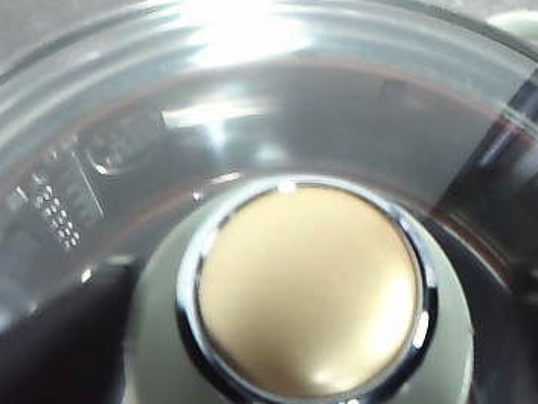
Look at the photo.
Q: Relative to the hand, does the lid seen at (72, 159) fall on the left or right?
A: Left
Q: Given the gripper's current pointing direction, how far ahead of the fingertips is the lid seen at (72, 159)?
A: 8.3 centimeters
